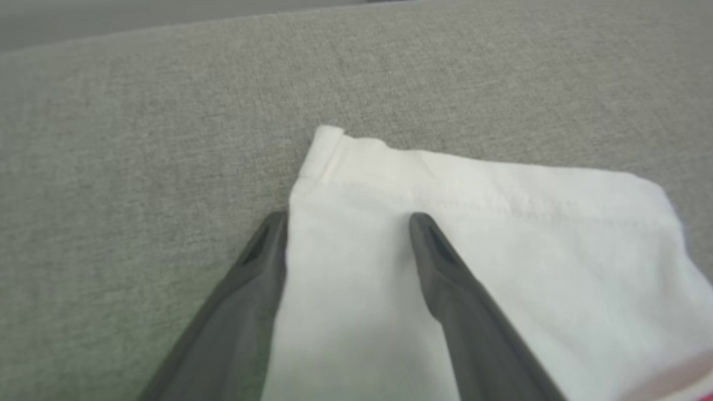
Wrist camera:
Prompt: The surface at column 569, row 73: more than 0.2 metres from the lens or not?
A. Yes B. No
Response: B. No

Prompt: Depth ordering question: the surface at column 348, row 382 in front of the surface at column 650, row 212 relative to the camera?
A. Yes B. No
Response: A. Yes

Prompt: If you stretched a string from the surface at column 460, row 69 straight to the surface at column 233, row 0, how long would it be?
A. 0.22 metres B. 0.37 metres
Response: B. 0.37 metres

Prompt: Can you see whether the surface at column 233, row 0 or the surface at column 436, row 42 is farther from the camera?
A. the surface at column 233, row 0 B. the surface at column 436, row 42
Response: A. the surface at column 233, row 0

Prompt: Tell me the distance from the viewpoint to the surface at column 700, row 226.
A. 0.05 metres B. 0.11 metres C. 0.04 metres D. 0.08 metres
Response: B. 0.11 metres

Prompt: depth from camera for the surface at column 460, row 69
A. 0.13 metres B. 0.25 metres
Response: A. 0.13 metres

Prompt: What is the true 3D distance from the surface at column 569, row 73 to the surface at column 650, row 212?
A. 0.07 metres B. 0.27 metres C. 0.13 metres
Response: A. 0.07 metres

